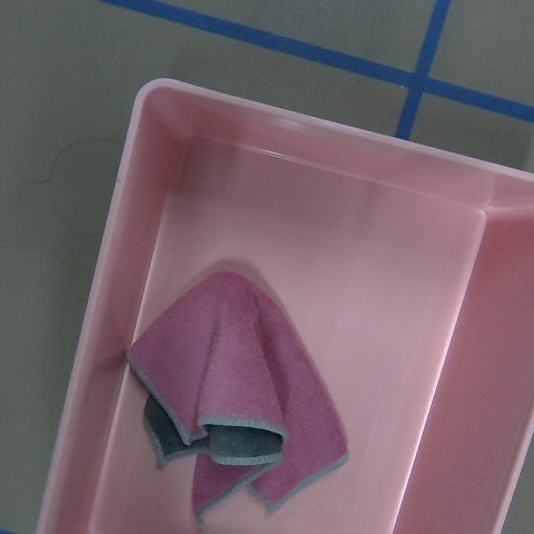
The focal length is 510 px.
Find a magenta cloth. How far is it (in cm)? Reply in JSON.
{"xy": [221, 361], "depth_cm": 31.5}
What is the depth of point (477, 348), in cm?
33.4
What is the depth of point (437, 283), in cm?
36.3
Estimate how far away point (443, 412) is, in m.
0.356
